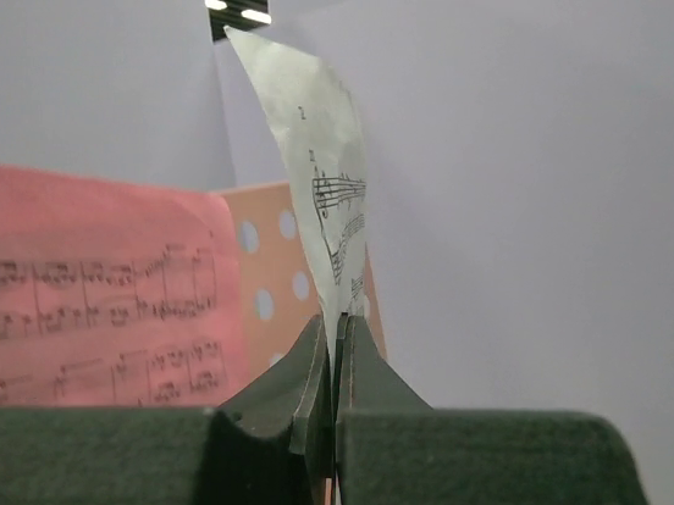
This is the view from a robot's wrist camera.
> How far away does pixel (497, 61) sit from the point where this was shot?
The camera sees pixel (497, 61) at a depth of 633 millimeters.
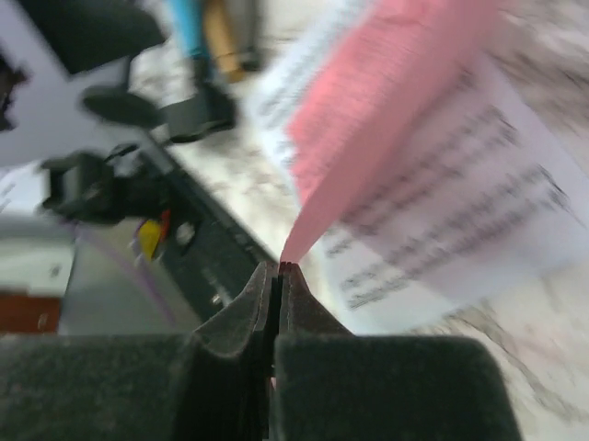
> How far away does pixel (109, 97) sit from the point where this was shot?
The camera sees pixel (109, 97) at a depth of 462 millimeters.
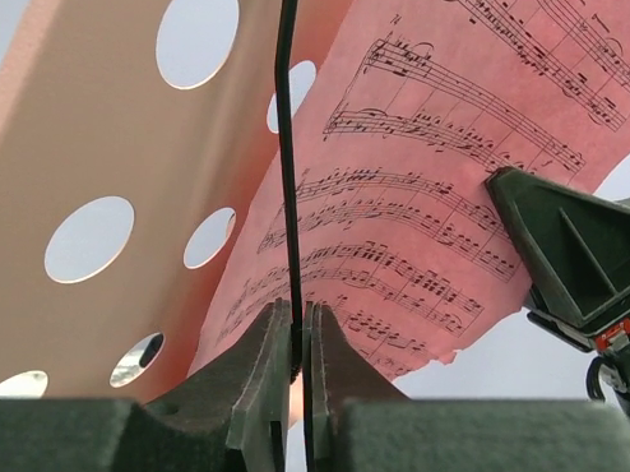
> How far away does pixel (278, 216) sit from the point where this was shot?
The camera sees pixel (278, 216) at a depth of 179 millimeters.
